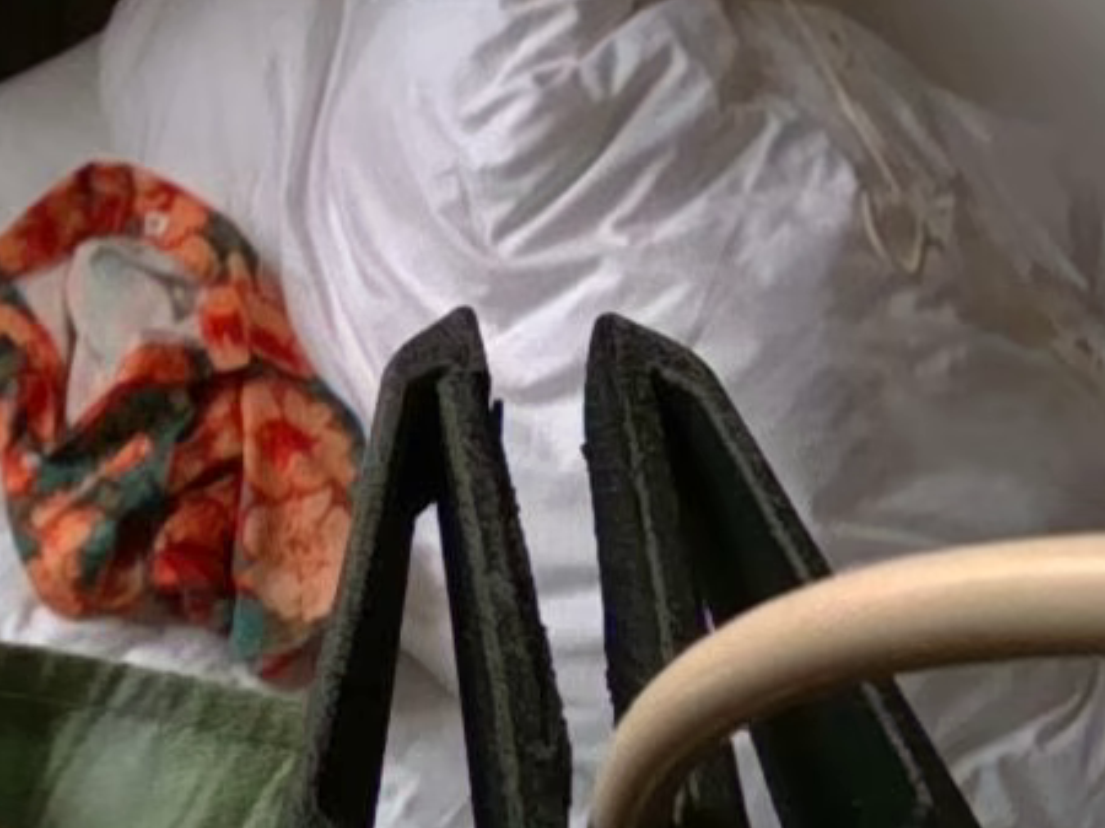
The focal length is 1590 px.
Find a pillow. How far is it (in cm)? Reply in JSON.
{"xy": [1047, 1], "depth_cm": 130.7}
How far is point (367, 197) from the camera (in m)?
1.12
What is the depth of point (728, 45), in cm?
106.4
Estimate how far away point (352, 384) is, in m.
1.11
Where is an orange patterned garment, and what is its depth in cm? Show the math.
Pixel: (175, 468)
Edge pixels: (11, 522), (301, 351)
Apparent size = sqrt((301 - 11)**2 + (522 - 351)**2) = 337 px
True size ~ 22.8 cm
Depth = focal length * true size / apparent size = 1590 * 22.8 / 337 = 107.6 cm
